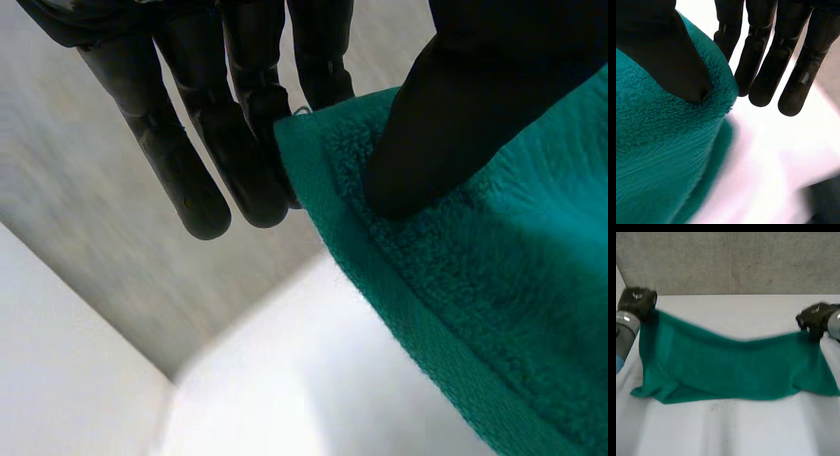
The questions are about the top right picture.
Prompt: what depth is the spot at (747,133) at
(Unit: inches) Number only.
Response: 12.1

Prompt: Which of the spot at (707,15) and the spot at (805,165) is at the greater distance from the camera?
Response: spot at (707,15)

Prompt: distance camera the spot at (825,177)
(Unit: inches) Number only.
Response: 13.8

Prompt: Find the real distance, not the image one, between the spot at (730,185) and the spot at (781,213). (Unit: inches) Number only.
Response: 3.5

